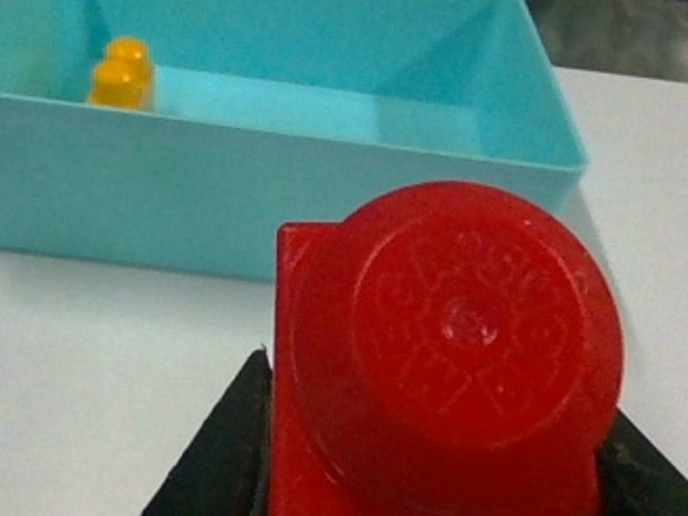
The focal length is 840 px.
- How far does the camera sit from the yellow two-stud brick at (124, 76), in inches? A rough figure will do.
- 19 in.
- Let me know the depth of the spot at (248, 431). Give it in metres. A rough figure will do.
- 0.08 m.
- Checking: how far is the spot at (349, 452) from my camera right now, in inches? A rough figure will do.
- 3 in.
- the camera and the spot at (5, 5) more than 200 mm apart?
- Yes.
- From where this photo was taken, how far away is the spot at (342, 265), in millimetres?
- 75 mm.
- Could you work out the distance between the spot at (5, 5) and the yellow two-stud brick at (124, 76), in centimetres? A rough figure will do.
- 7 cm.
